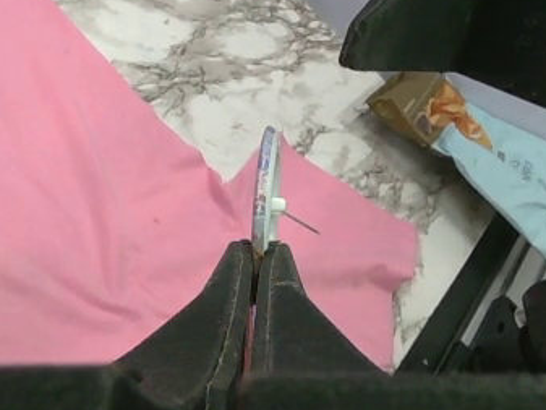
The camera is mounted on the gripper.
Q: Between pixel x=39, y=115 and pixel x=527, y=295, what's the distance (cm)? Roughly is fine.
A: 42
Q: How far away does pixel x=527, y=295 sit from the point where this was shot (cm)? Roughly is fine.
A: 52
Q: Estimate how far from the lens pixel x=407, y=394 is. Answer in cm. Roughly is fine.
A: 3
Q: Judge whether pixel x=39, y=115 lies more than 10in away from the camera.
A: yes
